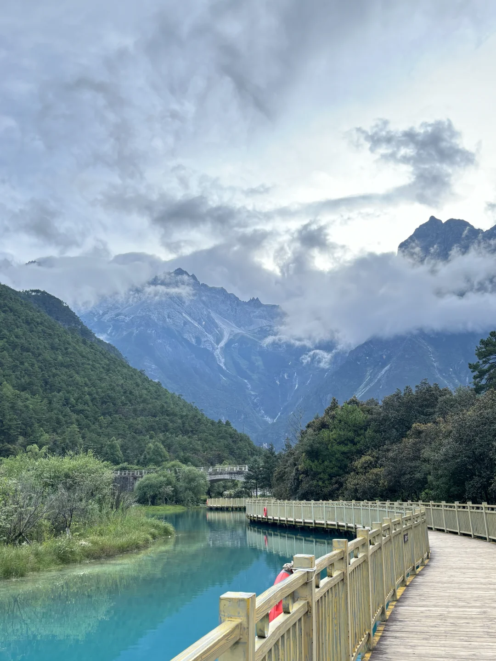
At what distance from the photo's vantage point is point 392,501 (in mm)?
37031

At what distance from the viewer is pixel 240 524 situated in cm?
4941

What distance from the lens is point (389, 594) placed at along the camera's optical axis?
8.66 metres

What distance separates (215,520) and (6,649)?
45.5 metres

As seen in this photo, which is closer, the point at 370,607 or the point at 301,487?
the point at 370,607

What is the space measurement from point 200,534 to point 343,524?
42.4ft

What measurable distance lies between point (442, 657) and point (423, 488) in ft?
101

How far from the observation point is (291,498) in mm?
51875

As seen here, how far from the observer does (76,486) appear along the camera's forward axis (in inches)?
1156

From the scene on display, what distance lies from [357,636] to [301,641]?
98.1 inches

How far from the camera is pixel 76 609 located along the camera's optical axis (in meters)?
15.5

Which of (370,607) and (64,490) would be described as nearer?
(370,607)

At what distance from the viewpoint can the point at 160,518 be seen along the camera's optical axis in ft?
189

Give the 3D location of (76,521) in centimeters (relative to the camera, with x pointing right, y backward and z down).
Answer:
(-871, -2677, 972)

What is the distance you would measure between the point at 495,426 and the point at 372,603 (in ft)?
61.6

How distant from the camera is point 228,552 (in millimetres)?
29656

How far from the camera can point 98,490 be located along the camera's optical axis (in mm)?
30594

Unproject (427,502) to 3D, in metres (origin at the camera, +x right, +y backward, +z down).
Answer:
(8.98, -26.33, 8.59)

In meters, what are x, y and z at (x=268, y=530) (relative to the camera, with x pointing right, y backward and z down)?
(1.67, -42.16, 16.04)

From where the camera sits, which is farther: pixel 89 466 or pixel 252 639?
pixel 89 466

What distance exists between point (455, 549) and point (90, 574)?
43.4ft

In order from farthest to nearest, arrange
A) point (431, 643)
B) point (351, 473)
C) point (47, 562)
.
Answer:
point (351, 473)
point (47, 562)
point (431, 643)

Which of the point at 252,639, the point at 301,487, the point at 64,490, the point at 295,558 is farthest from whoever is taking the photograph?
the point at 301,487
